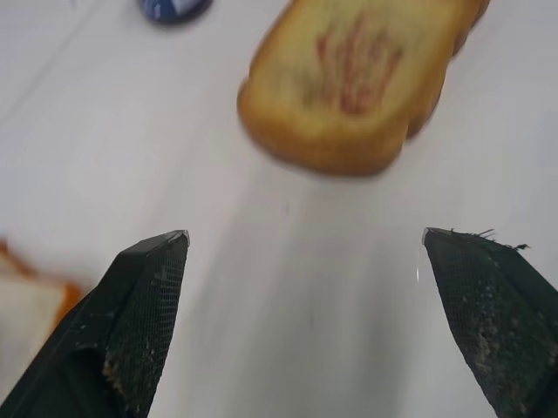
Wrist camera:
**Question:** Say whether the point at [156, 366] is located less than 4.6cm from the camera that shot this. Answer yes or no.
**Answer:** no

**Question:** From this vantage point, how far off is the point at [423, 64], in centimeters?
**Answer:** It's about 17.5cm away.

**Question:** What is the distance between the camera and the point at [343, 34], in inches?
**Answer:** Estimated at 7.5in.

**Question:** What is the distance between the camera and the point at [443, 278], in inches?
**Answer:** The camera is 3.5in from the point at [443, 278].

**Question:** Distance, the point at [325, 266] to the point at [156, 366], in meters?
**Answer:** Close to 0.103m.

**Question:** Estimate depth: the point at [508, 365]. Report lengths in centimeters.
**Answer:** Depth: 6.4cm.

